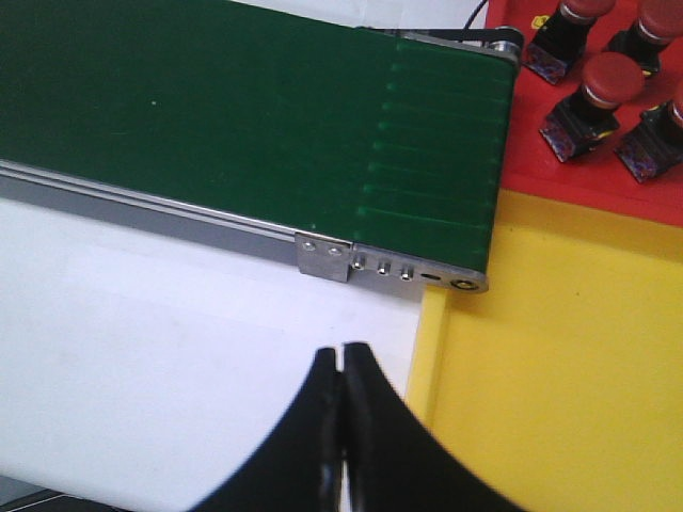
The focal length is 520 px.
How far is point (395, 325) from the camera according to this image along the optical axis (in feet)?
1.16

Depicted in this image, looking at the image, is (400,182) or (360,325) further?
(360,325)

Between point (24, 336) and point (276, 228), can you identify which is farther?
point (24, 336)

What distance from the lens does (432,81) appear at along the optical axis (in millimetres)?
338

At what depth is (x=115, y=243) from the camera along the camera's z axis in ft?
1.21

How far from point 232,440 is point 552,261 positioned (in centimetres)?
24.3

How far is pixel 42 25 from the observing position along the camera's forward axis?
0.35m

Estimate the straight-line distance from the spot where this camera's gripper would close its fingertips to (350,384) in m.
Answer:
0.02

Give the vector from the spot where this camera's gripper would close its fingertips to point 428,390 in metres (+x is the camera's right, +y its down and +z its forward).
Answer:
(0.050, 0.055, 0.193)

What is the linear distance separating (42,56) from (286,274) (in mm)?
209

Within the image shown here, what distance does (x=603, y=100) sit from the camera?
0.33 metres

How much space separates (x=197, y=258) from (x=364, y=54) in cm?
17.7

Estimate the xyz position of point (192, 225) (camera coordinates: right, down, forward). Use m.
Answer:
(-0.095, -0.012, 0.346)

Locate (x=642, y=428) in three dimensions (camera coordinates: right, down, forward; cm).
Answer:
(18.9, 11.4, 32.9)

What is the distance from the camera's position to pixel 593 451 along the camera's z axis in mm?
323

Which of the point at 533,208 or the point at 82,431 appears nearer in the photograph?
the point at 82,431

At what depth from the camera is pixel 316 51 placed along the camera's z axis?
1.126ft

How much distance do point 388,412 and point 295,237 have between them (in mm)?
225

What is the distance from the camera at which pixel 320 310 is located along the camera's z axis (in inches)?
13.97

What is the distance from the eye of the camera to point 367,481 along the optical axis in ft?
0.23

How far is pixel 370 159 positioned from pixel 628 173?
0.21 meters

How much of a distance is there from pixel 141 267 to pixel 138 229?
0.03 m

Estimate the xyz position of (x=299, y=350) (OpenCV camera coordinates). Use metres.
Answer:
(-0.025, 0.070, 0.345)

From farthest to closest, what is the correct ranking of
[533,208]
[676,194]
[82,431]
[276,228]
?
[676,194] → [533,208] → [82,431] → [276,228]

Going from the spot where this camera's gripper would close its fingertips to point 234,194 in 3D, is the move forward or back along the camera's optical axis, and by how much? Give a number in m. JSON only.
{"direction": "forward", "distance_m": 0.189}

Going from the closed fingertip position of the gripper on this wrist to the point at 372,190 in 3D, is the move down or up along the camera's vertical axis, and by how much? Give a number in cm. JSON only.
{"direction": "up", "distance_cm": 6.3}

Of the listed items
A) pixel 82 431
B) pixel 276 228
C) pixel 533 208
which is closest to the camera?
pixel 276 228
